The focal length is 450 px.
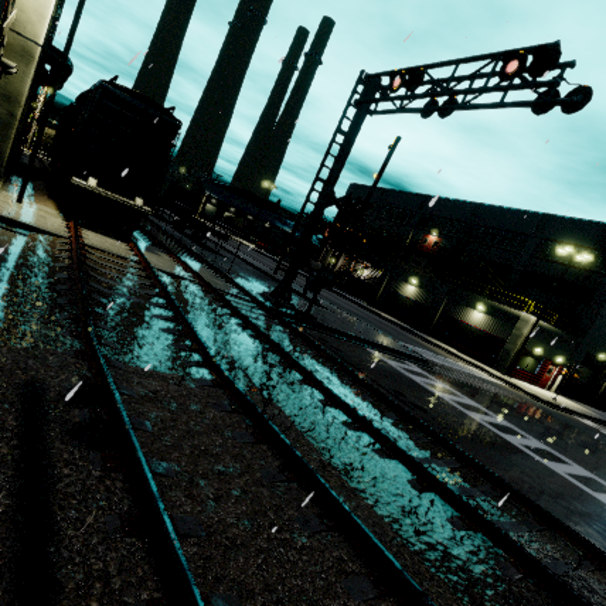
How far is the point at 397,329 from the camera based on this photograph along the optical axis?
123 feet

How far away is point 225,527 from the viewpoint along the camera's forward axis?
3849 mm

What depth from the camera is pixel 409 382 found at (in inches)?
623

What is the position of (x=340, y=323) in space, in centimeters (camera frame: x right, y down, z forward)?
(171, 103, 2160)

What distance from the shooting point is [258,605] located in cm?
316

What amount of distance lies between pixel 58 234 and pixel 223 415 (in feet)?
31.0

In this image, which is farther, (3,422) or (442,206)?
(442,206)

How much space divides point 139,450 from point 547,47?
463 inches

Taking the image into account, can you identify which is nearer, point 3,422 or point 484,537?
point 3,422

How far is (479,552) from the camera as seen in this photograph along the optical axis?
5438 millimetres

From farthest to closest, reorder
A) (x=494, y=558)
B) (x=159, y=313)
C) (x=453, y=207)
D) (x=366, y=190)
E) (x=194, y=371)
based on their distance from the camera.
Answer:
1. (x=366, y=190)
2. (x=453, y=207)
3. (x=159, y=313)
4. (x=194, y=371)
5. (x=494, y=558)

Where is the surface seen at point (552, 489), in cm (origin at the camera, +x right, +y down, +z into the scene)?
(568, 428, 1053)

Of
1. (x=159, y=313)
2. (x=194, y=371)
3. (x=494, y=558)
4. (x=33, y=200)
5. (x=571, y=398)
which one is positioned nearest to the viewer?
(x=494, y=558)

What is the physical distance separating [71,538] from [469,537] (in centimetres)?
480

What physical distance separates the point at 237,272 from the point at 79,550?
25.8 metres

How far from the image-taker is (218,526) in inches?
151

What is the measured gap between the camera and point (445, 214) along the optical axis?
182 feet

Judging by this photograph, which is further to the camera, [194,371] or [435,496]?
[194,371]

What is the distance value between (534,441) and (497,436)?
2.89 m

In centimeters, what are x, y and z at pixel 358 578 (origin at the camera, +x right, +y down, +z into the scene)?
(49, 244, 391)

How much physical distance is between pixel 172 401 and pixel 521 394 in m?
28.7

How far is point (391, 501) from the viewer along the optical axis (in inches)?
232

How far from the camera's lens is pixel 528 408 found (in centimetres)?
2373
